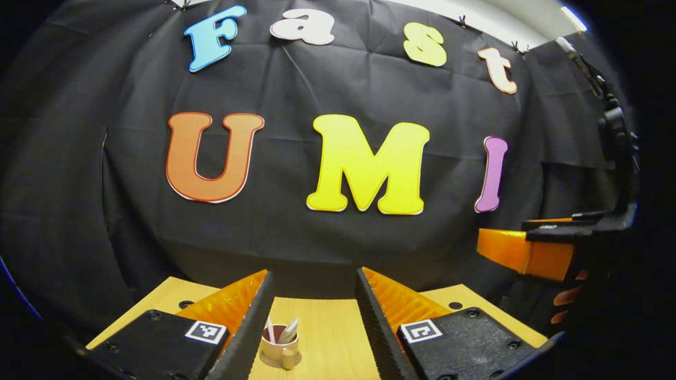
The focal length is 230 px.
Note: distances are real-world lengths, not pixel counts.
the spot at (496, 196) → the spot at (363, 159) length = 53.5 cm.
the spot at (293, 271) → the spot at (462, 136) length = 71.9 cm.
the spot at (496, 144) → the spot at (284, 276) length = 86.8 cm.
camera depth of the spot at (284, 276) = 59.1 cm.
